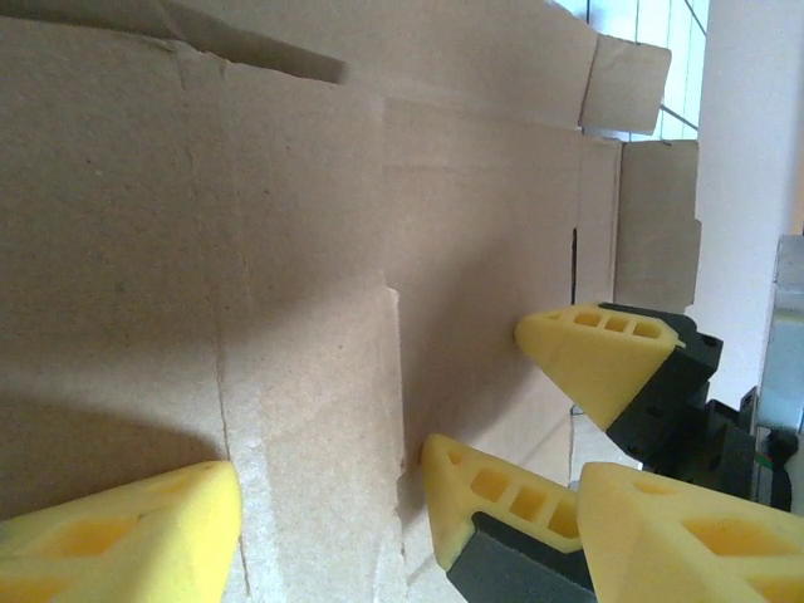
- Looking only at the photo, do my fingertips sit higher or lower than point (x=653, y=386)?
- lower
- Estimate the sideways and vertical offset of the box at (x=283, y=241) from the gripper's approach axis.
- left 1.2 in; up 1.3 in
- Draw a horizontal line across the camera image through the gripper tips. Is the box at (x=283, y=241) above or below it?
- above
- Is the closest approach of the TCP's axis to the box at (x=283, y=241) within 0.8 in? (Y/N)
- N
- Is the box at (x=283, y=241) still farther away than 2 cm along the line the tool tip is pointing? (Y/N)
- Y
